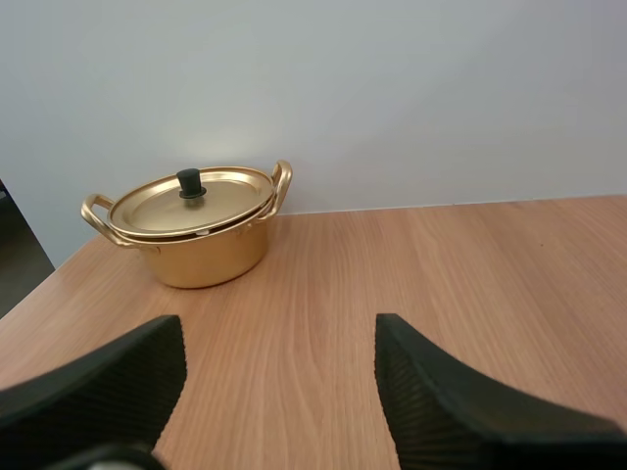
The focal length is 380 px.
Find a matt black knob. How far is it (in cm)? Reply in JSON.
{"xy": [187, 181], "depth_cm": 38.5}
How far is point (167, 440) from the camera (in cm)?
24.4
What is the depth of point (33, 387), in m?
0.069
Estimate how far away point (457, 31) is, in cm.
38.9
